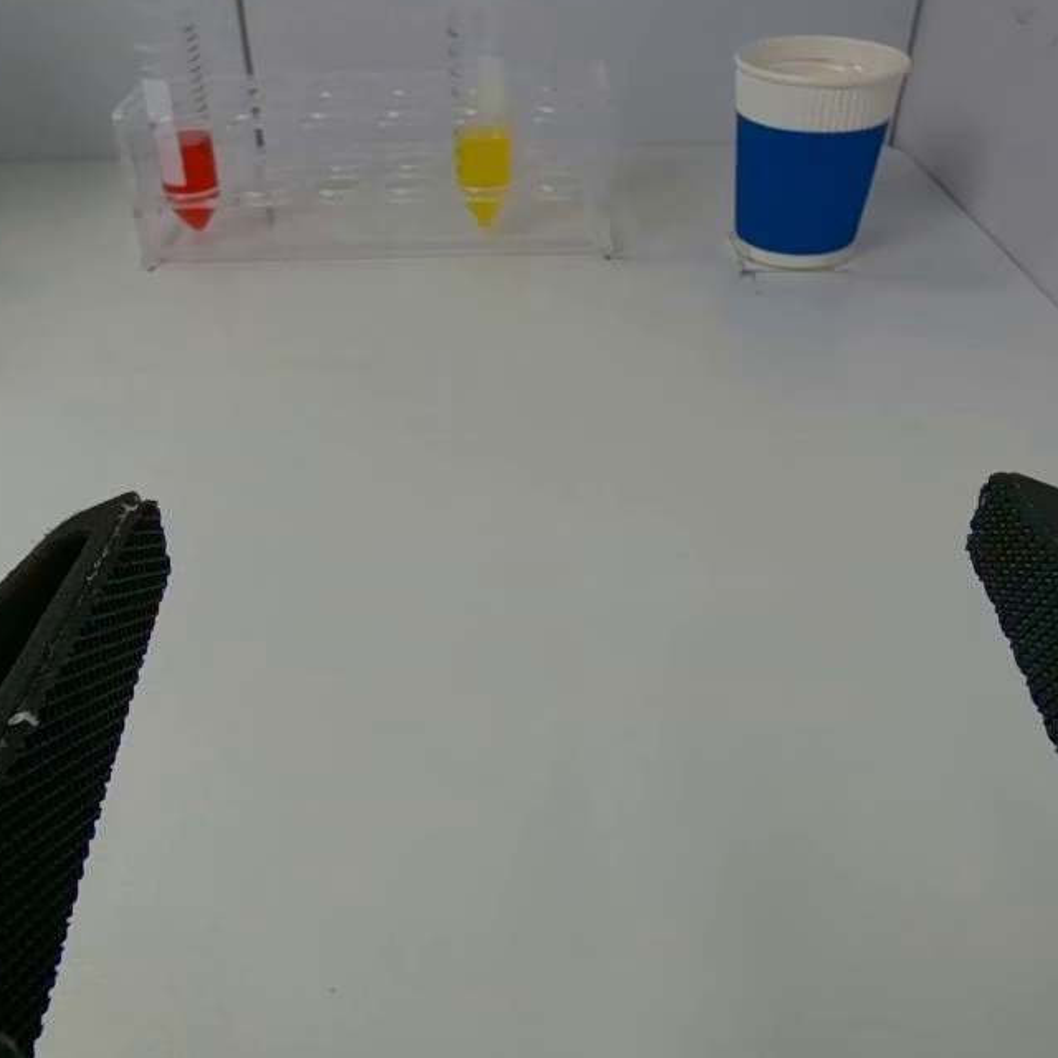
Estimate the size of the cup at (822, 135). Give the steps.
Physical size ≈ 10.9 cm
Edge pixels: (821, 267), (823, 37)
Apparent size = √((823 - 821)² + (267 - 37)²) = 230 px
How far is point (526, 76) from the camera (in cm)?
61.5
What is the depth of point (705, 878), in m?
0.254
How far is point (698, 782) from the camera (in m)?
0.277
